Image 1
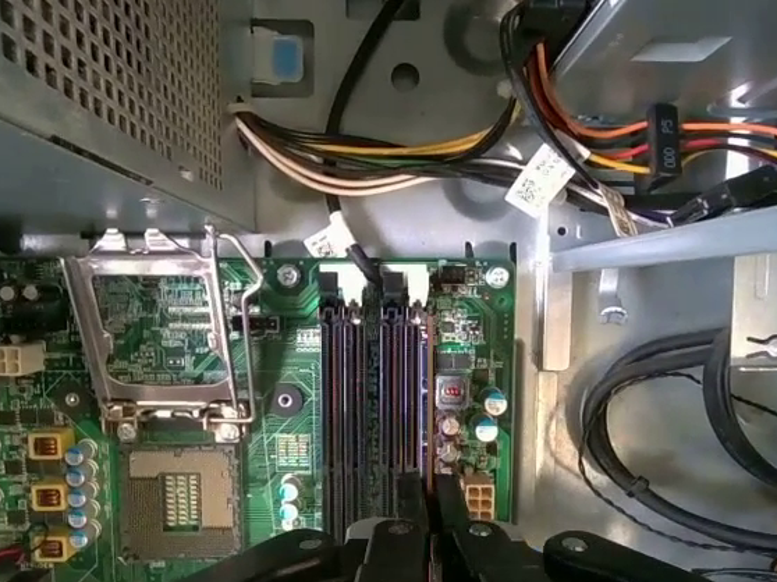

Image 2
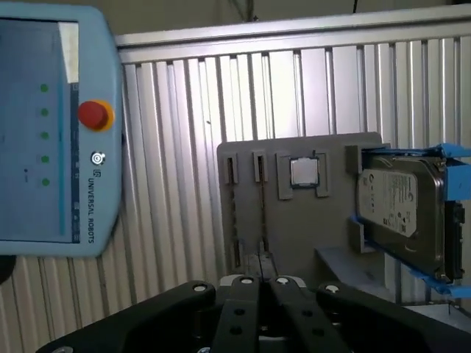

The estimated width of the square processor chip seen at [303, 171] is 1.3 in.
